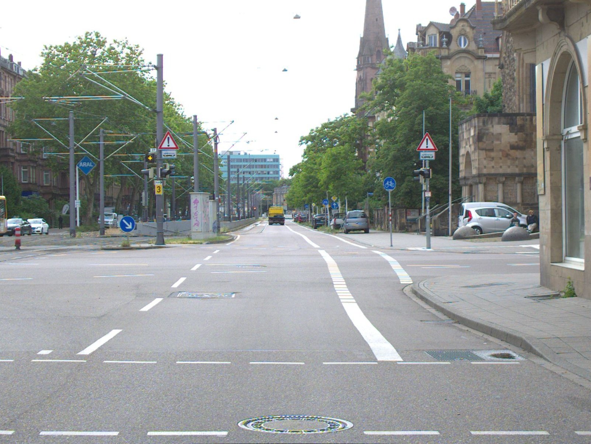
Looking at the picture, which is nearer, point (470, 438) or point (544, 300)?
point (470, 438)

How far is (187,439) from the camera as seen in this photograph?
26.7 ft

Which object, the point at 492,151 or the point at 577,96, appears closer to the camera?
the point at 577,96

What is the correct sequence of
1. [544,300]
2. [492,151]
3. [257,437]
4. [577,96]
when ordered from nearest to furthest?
[257,437]
[544,300]
[577,96]
[492,151]

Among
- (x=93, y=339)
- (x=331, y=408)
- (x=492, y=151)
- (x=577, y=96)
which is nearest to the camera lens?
(x=331, y=408)

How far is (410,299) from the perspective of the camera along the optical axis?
72.9 ft

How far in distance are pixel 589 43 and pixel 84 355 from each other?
982cm

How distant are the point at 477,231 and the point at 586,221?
41.4 metres

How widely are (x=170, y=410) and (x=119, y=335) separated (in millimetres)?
5814

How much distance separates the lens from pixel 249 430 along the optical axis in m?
8.42

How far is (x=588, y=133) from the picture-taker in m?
19.9

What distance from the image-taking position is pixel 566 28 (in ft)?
67.0

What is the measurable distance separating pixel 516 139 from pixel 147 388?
63277 millimetres

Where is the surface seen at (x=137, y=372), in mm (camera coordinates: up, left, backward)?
(-1366, 1452, -11603)

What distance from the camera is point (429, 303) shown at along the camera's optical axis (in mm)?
21874

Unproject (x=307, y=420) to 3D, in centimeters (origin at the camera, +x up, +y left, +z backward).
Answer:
(-139, -9, -896)

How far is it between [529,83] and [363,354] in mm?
67821

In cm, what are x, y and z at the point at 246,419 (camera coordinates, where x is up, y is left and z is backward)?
(-138, 35, -890)

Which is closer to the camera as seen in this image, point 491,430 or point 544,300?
point 491,430

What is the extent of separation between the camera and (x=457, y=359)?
42.3 ft

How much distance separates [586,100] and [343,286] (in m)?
6.84

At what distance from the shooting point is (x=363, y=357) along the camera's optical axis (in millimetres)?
12973

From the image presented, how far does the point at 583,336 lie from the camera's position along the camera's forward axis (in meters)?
14.0
